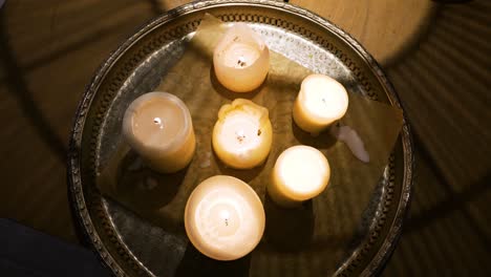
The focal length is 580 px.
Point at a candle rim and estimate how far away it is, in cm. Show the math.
Position in the image: (248, 200)
Edges: (199, 251), (244, 182)
Span in pixels = sqrt((244 - 199)^2 + (251 - 182)^2) = 82 px
Physical span: about 7.3 cm
Depth = focal length * physical span / span in pixels = 580 * 7.3 / 82 = 51.6 cm
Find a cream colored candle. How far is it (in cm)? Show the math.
Position in the image: (225, 218)
Edges: (213, 176), (236, 258)
Span in pixels = sqrt((236 - 213)^2 + (258 - 176)^2) = 85 px
Physical span: about 7.6 cm
Depth = focal length * physical span / span in pixels = 580 * 7.6 / 85 = 51.9 cm
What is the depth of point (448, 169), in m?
0.62
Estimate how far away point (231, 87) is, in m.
0.58
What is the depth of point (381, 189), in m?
0.56
